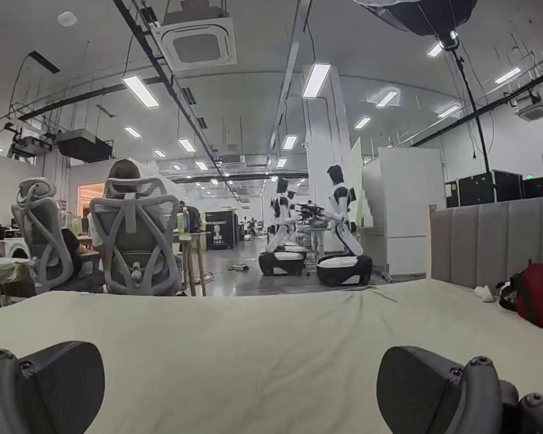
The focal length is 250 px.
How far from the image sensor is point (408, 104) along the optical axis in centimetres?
695.0

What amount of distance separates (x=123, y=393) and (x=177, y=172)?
26.660 ft

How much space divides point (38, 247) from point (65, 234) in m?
0.21

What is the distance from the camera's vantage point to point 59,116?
515.8 cm

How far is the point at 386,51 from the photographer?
195.87 inches

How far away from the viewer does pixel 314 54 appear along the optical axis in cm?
518.5

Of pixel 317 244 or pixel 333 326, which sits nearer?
pixel 333 326

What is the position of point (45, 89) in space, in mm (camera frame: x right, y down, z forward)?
(-6099, -3737, 4379)

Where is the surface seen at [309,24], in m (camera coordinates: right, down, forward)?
(0.930, -4.144, 4.347)

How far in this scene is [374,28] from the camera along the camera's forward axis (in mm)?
4262

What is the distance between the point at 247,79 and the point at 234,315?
6739 mm

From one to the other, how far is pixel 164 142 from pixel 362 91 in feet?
20.69

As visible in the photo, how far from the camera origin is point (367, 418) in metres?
0.28

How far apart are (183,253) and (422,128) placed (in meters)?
8.67

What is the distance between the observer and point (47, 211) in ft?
3.52

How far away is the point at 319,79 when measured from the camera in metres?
4.14

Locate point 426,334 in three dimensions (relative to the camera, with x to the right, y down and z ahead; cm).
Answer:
(42.6, 30.4, 54.4)

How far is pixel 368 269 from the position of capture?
296.4cm

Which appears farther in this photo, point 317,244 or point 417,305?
point 317,244

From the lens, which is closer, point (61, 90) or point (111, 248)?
point (111, 248)

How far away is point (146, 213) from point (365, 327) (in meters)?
1.11

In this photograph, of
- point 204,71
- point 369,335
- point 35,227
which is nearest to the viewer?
point 369,335

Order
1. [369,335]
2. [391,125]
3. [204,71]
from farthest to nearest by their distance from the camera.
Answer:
[391,125]
[204,71]
[369,335]
